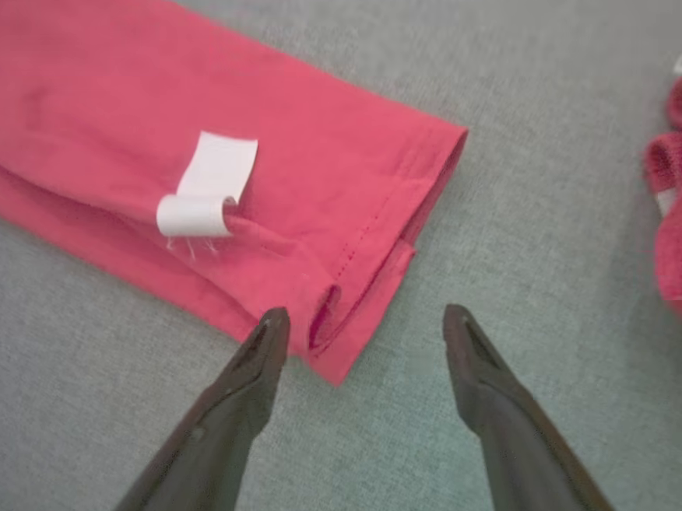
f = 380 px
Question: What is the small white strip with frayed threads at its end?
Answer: A fabric tag or label.

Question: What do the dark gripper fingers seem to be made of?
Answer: They seem to be made of dark plastic or rubber.

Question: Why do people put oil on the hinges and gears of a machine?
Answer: Oil reduces friction, so the parts move smoothly and wear out more slowly.

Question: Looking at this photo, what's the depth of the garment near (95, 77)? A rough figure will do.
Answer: 190 mm.

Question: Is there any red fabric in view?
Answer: Yes, there is.

